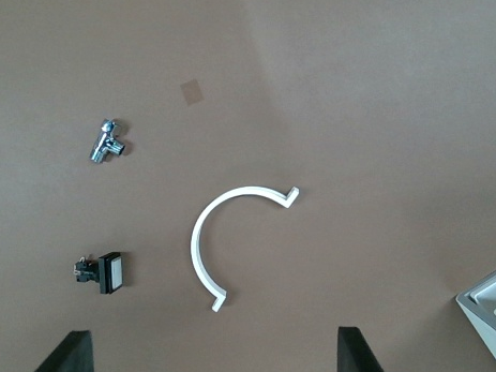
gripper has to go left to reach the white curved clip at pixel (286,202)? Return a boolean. False
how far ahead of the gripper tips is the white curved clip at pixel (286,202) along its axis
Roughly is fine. Roughly 38 centimeters.
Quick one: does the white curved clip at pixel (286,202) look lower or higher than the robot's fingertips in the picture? Higher.
